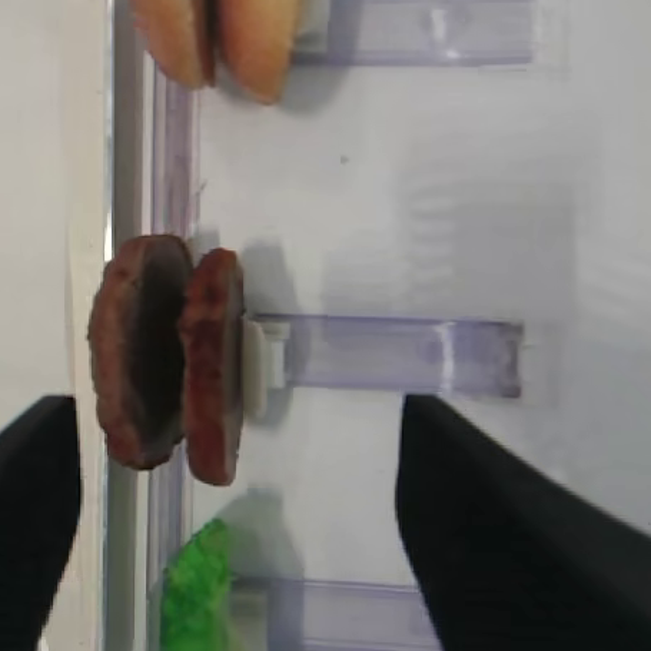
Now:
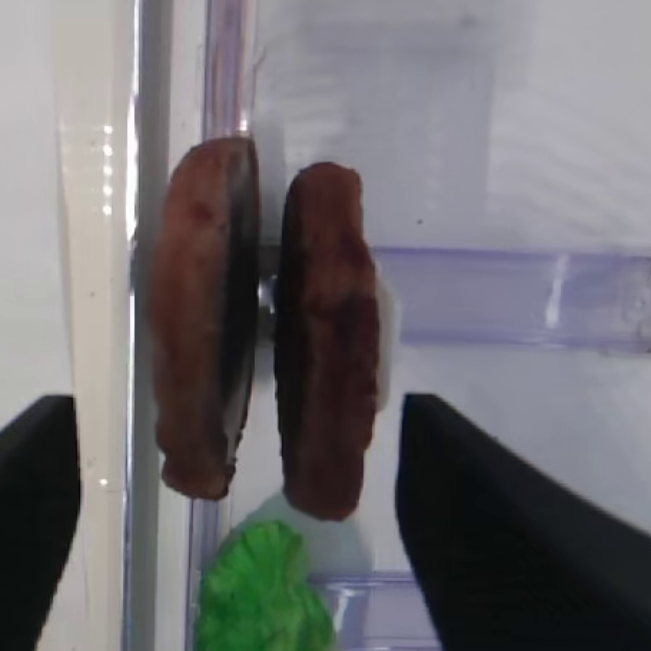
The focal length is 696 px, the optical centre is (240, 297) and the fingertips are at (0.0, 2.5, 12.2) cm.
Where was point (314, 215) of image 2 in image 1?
[196, 277]
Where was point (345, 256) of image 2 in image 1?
[206, 298]
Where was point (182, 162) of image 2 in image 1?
[120, 247]
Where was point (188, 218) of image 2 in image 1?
[114, 277]
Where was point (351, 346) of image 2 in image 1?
[202, 348]
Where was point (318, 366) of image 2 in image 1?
[187, 364]
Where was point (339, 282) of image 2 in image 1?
[199, 312]
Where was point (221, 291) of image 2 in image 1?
[133, 321]
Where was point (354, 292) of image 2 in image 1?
[206, 317]
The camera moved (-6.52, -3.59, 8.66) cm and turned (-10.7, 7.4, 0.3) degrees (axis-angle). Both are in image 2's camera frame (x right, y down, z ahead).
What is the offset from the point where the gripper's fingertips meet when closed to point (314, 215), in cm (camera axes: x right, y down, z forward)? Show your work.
Same point in image 1: (196, 277)
Lens distortion: small
Without the rotation = (196, 277) rotated by (10.7, -7.4, -0.3) degrees = (102, 143)
Parallax in x = 102 − 314 = -212 px
Pixels from centre = 102 − 240 = -138 px
Depth = (focal length × move right − pixels from centre × move ahead) / parallax = (696 × (-6.52) − (-138) × 8.66) / (-212) = (-4537.92 − (-1195.08)) / (-212) = -3342.84 / (-212) = 15.8 cm
Right of the camera = (x − centre x) × depth / focal length = (314 − 240) × 15.8 / 696 = 1.7 cm
Down from the camera = (y − centre y) × depth / focal length = (215 − 297) × 15.8 / 696 = -1.9 cm
From the fingertips = (right, down, depth) − fingertips = (1.7, -1.9, 15.8) − (0.0, 2.5, 12.2) = (1.7, -4.4, 3.6) cm
Is that point where the fingertips would close? no
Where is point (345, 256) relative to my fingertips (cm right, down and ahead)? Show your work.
Same point in image 1: (206, 298)
Lens distortion: small
Without the rotation = (206, 298) rotated by (10.7, -7.4, -0.3) degrees = (113, 166)
Parallax in x = 113 − 345 = -232 px
Pixels from centre = 113 − 240 = -127 px
Depth = (focal length × move right − pixels from centre × move ahead) / parallax = (696 × (-6.52) − (-127) × 8.66) / (-232) = (-4537.92 − (-1099.82)) / (-232) = -3438.1 / (-232) = 14.8 cm
Right of the camera = (x − centre x) × depth / focal length = (345 − 240) × 14.8 / 696 = 2.2 cm
Down from the camera = (y − centre y) × depth / focal length = (256 − 297) × 14.8 / 696 = -0.9 cm
From the fingertips = (right, down, depth) − fingertips = (2.2, -0.9, 14.8) − (0.0, 2.5, 12.2) = (2.2, -3.4, 2.6) cm
Is that point where the fingertips would close? no
